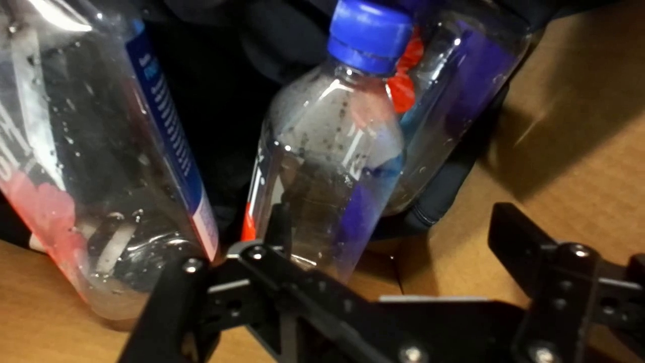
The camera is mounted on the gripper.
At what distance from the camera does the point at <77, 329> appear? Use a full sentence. From where the picture was taken, the point at <77, 329> is about 7.2 inches away.
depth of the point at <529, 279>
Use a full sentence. Along the camera's viewing axis, the point at <529, 279> is 5.2 inches out.
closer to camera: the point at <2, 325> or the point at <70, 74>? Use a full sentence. Checking the point at <2, 325> against the point at <70, 74>, the one with less depth is the point at <70, 74>.
